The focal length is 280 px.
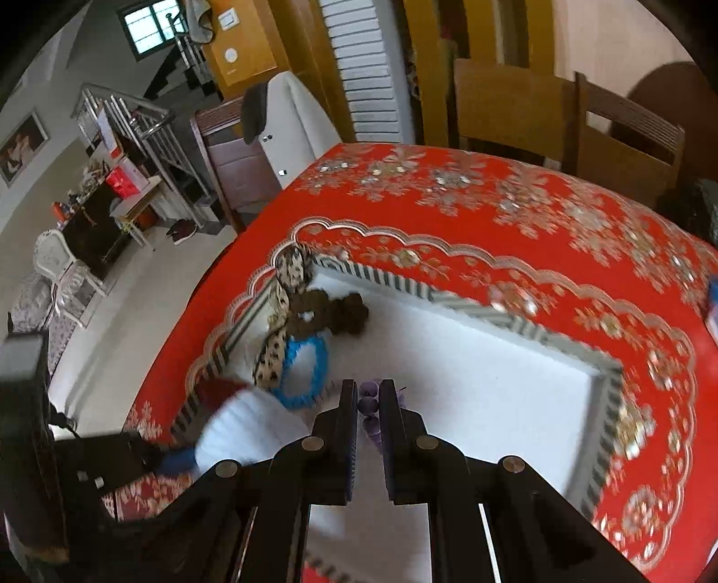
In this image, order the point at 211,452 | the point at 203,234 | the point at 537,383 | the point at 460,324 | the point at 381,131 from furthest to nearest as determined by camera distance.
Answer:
1. the point at 203,234
2. the point at 381,131
3. the point at 460,324
4. the point at 537,383
5. the point at 211,452

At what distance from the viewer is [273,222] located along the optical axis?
0.391m

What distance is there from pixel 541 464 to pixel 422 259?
227 millimetres

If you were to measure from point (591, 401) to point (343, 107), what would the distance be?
3.553 feet

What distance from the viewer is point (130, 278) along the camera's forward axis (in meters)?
1.890

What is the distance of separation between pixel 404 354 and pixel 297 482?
6.86 inches

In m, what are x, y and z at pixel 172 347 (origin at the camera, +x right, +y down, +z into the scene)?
(-0.239, 0.066, 0.293)

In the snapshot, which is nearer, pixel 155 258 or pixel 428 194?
pixel 428 194

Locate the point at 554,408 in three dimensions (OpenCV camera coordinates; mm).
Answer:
(158, 90, 168)

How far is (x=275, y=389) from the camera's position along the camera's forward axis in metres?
0.225

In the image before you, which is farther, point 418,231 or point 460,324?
point 418,231

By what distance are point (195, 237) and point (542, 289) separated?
2.271 m

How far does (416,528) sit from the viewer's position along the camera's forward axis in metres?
0.142

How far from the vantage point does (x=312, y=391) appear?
21.9cm

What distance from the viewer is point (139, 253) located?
6.912 ft

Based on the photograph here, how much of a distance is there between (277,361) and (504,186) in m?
0.372

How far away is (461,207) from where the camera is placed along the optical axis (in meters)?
0.330

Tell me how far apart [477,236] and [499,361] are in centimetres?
15.2

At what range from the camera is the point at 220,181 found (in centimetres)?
84.6

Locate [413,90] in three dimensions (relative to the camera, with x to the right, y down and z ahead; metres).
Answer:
(0.202, -0.781, 0.859)

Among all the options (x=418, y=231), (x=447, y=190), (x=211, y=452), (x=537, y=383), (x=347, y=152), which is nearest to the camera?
(x=211, y=452)

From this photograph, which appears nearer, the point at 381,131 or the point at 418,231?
the point at 418,231

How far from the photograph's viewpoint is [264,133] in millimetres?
698
